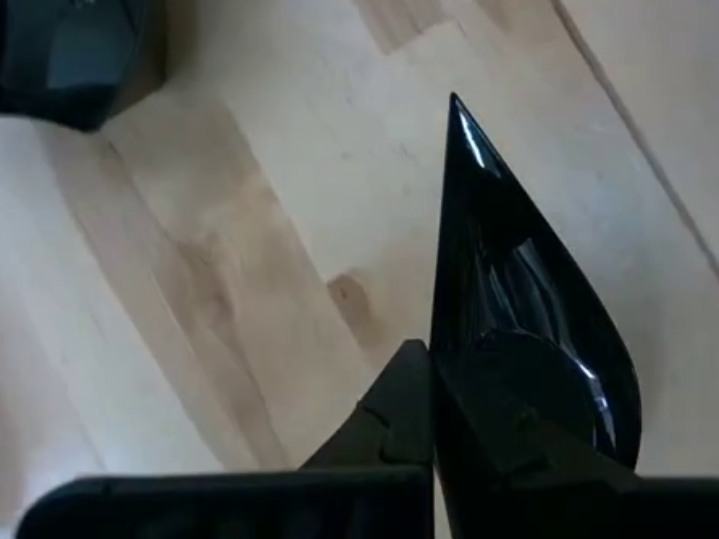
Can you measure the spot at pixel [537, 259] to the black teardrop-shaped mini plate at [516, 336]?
2 centimeters
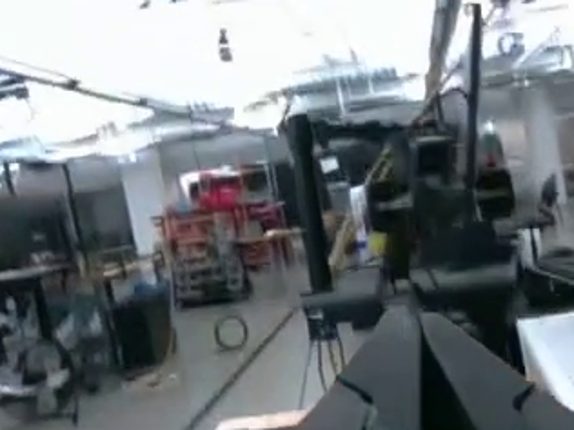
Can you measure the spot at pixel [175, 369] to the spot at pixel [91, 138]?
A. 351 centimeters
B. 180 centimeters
B. 180 centimeters
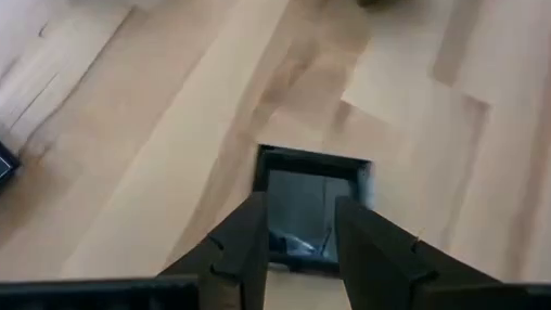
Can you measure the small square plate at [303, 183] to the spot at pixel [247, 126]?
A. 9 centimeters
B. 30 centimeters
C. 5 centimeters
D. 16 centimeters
C. 5 centimeters
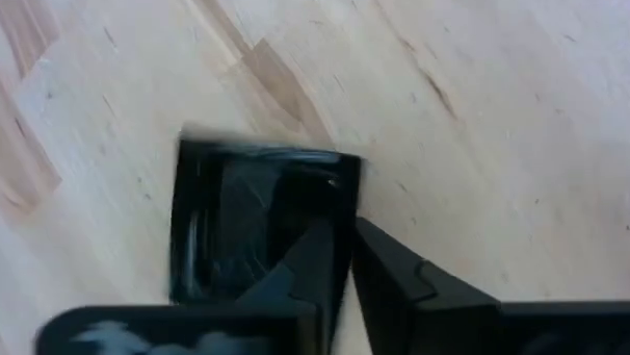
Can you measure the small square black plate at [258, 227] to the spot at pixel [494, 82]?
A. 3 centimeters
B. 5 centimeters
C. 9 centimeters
C. 9 centimeters
